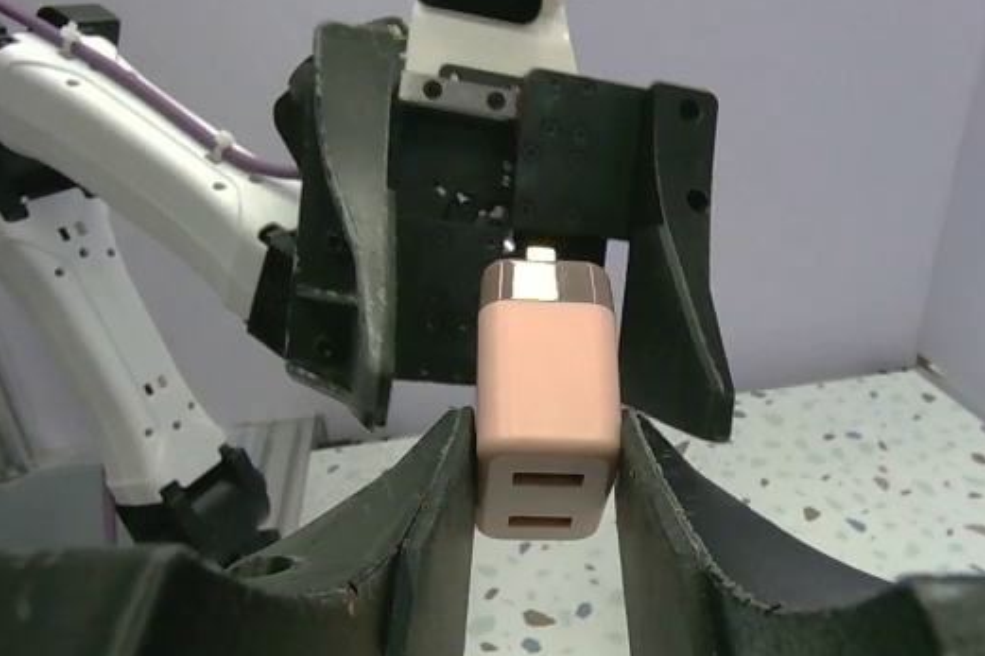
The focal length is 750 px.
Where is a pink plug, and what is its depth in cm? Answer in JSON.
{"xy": [543, 413], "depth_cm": 12.8}
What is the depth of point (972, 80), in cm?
79.7
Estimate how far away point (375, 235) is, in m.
0.17
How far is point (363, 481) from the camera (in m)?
0.73
